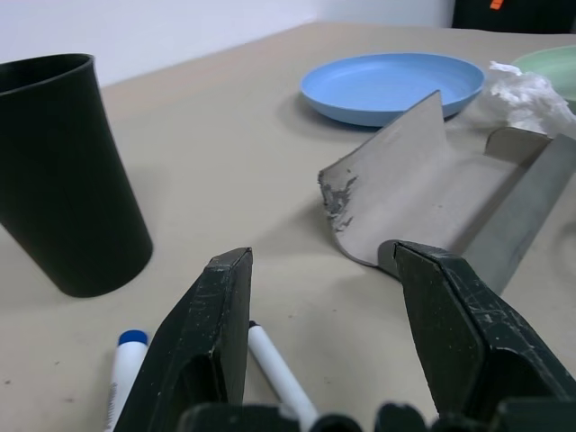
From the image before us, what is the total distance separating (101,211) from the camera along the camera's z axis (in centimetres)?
18.0

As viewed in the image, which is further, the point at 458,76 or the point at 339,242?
the point at 458,76

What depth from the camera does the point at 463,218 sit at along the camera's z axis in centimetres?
22.3

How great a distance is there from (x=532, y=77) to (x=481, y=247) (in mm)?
177

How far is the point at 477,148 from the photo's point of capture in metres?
0.291

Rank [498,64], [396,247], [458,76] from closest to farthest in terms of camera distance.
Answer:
1. [396,247]
2. [498,64]
3. [458,76]

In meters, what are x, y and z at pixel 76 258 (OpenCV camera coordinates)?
(-0.111, 0.022, 0.184)

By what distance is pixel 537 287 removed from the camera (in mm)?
181

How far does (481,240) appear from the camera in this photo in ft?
0.538

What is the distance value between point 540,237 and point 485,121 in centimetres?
15.0

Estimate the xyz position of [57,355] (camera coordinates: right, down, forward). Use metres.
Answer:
(-0.116, 0.069, 0.176)

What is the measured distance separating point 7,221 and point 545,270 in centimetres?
27.4

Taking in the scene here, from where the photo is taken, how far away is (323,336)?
0.165 metres

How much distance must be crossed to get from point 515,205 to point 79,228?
0.732 feet

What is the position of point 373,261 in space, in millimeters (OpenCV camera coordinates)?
(47, 24, 196)

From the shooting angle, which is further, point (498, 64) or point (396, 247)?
point (498, 64)

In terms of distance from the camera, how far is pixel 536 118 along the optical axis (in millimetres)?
257

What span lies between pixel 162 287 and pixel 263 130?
0.695 feet

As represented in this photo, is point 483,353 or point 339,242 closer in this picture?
point 483,353

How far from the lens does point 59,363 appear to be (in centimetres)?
17.2

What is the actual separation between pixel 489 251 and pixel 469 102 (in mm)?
215

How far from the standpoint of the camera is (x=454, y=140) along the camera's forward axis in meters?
0.305

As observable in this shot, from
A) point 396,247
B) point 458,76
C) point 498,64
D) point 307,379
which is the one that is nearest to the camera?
point 396,247
